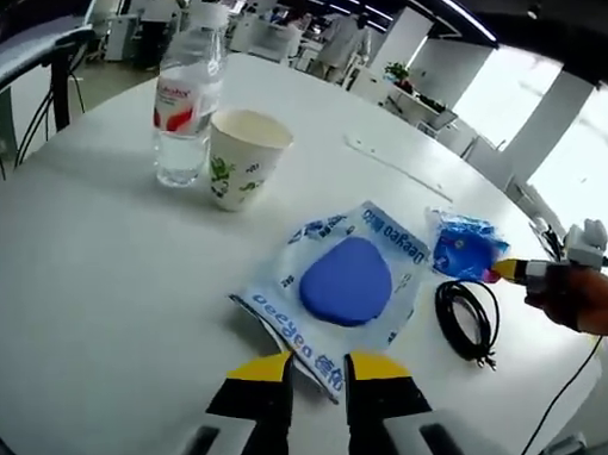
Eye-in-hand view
[request] What distance separates the thin white strip at (396, 166) from the camera?
A. 49.7 centimeters
B. 32.0 centimeters
C. 13.3 centimeters
D. 20.7 centimeters
[reply] A
[request] I'd like the distance from the camera to the small blue packet at (464, 247).
A. 29.7 centimeters
B. 17.0 centimeters
[reply] A
[request] Roughly how far is the small blue packet at (464, 247) from the thin white strip at (396, 166) in the actual scene?
A. 17.3 centimeters
B. 25.6 centimeters
[reply] B
